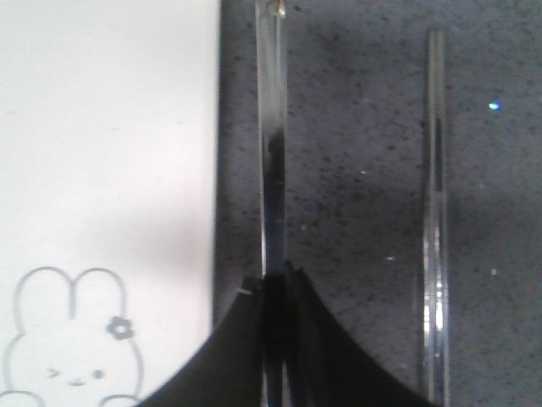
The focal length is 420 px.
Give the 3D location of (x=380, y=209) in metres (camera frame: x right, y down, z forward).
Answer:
(0.054, 0.008, 0.201)

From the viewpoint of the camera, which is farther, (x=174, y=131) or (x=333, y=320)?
(x=174, y=131)

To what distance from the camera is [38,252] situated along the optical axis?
0.186m

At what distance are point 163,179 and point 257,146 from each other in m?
0.045

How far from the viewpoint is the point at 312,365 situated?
0.072 metres

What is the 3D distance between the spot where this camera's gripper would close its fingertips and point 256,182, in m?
0.087

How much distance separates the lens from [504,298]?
0.208 m

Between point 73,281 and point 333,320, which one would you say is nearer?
point 333,320

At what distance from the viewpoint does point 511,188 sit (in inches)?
8.11

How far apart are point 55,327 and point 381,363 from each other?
0.152 m

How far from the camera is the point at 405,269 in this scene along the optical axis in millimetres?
203

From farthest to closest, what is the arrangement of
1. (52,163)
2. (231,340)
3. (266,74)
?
1. (52,163)
2. (266,74)
3. (231,340)

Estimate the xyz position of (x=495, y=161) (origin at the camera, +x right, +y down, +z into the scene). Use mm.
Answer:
(111, -16, 205)

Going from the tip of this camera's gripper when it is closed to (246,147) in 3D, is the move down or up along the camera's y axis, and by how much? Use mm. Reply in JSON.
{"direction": "up", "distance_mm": 53}

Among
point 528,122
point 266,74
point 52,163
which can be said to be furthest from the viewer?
point 528,122

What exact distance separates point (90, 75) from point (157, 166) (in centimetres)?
4.9

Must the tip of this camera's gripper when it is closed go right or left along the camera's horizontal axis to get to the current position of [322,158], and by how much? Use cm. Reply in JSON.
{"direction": "right", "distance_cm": 2.2}

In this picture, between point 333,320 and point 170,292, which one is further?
point 170,292

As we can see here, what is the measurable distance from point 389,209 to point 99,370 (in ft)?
0.502

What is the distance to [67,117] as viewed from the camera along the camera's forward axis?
0.185m

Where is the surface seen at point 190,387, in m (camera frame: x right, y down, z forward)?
(-0.012, 0.030, 0.066)

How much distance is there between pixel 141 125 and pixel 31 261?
7.7cm

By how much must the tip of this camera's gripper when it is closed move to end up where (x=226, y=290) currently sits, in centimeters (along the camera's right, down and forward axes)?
(-2.3, 1.3, 7.9)

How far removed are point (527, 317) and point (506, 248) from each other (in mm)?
37

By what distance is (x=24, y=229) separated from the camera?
185 millimetres

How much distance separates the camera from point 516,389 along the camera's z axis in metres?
0.210

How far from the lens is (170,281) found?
191 mm
